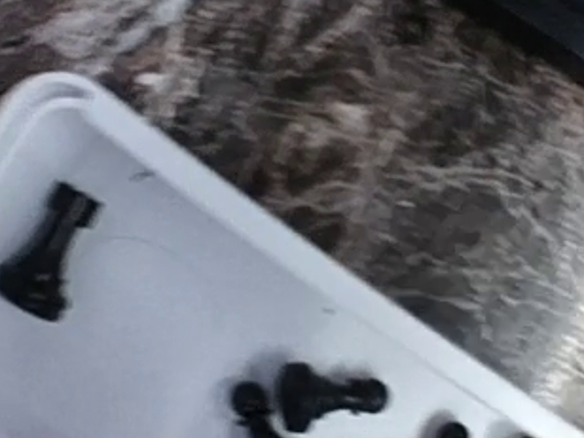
<question>closer one? the spot at (29, 380) / the spot at (101, 120)</question>
<answer>The spot at (101, 120).</answer>
<question>What depth would a depth sensor at the camera report for the spot at (442, 141)? [centimeters]</question>
<answer>14.9 cm.</answer>
<question>The spot at (484, 63) — depth? [centimeters]</question>
<answer>14.8 cm.</answer>
<question>distance from camera to the spot at (156, 101)? [centimeters]</question>
<answer>14.7 cm.</answer>
<question>Work out how far the spot at (182, 266) is from the spot at (484, 63). [centimeters]</question>
<answer>8.5 cm.</answer>
<question>Would you say the spot at (182, 266) sits under 30 cm away from the camera?</question>
<answer>Yes.</answer>
